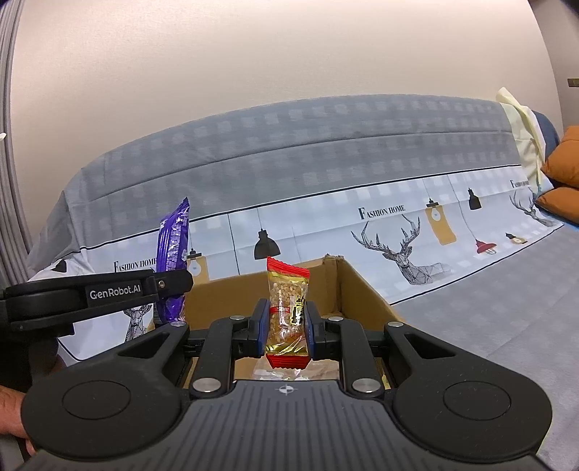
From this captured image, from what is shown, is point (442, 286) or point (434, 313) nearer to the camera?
point (434, 313)

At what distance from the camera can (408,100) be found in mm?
657

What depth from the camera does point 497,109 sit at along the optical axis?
0.693 m

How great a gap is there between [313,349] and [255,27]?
95.2 centimetres

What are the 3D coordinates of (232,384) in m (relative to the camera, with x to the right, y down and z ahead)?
(-0.013, 0.034, 0.058)

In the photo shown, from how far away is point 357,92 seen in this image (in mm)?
760

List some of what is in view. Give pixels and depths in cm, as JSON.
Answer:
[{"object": "peanut candy packet", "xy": [287, 311], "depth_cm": 12.6}, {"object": "cardboard box", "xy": [358, 290], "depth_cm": 35.7}]

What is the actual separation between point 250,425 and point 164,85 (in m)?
0.920

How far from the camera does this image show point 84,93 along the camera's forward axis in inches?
25.05

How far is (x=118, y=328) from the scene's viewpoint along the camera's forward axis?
1.659ft

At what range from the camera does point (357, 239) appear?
24.31 inches

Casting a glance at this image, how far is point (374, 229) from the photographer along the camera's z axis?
0.626 metres

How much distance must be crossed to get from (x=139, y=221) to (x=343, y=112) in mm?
591

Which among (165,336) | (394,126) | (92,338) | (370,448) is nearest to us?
(370,448)

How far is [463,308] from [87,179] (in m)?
0.945

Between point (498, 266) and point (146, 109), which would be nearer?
point (498, 266)

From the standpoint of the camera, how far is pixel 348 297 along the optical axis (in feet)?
1.320

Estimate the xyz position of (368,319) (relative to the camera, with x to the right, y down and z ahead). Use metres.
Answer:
(0.105, 0.099, 0.331)
